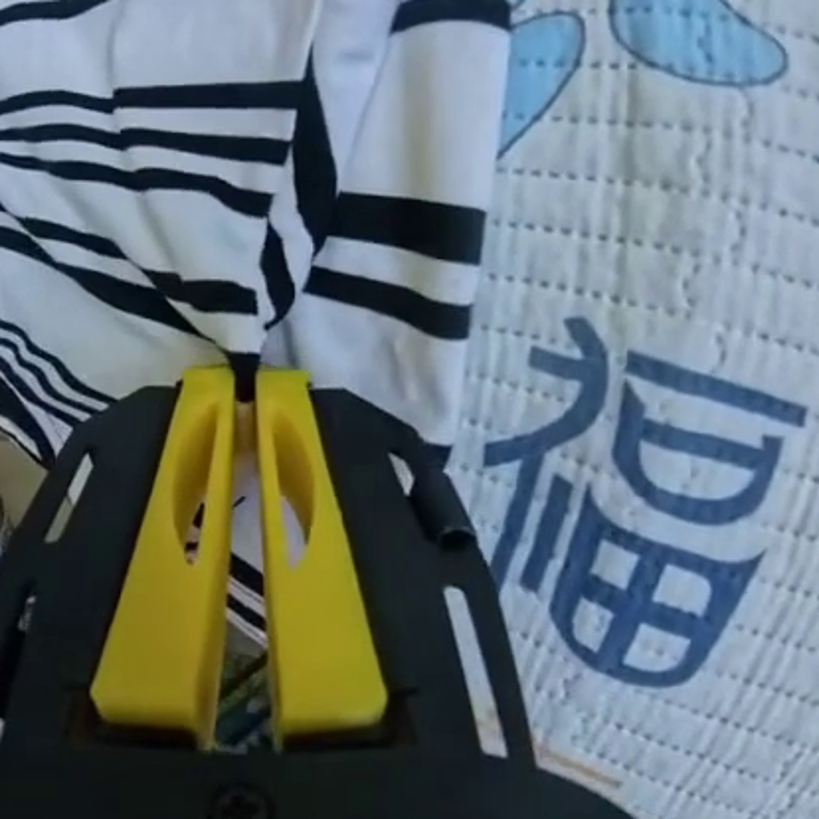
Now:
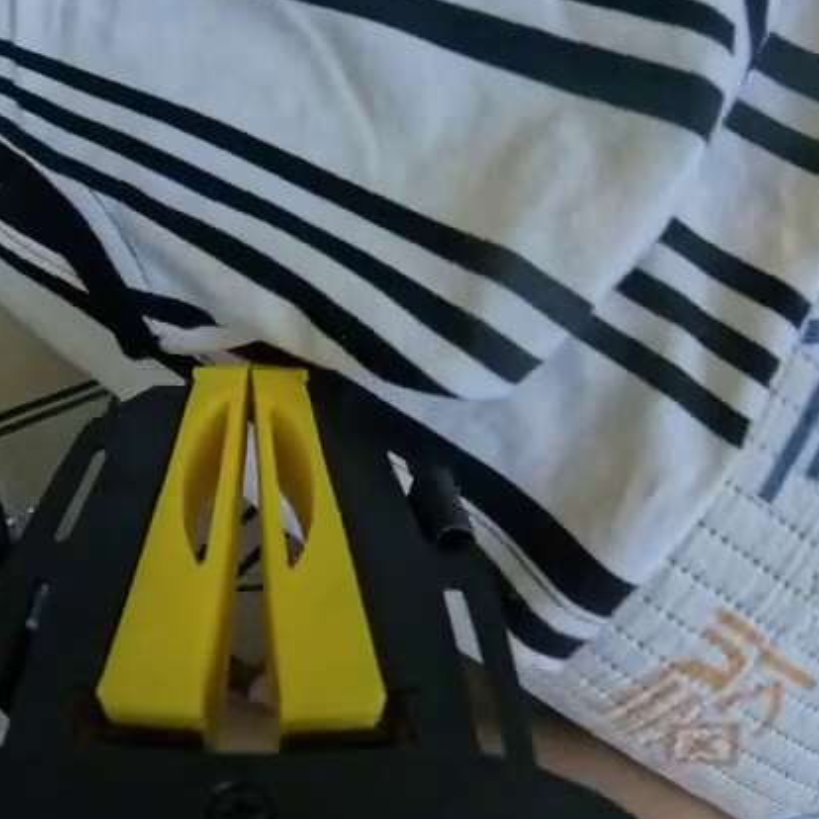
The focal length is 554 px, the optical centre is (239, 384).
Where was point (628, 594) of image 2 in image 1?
hidden
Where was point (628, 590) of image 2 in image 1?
hidden
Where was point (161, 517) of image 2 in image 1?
moved
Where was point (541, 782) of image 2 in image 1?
on the gripper
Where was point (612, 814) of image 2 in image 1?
on the gripper
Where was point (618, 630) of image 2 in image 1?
hidden
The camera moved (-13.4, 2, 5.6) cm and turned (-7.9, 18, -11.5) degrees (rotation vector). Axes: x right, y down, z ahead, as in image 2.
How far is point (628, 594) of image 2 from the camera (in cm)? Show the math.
In image 1: hidden, so can't triangulate
Depth ≈ 13.5 cm
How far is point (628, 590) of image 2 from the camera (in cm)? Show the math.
In image 1: hidden, so can't triangulate
Depth ≈ 13.5 cm
